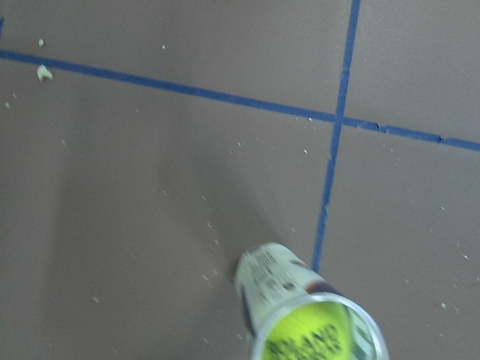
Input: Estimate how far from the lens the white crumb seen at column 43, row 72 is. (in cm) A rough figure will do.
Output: About 39 cm.
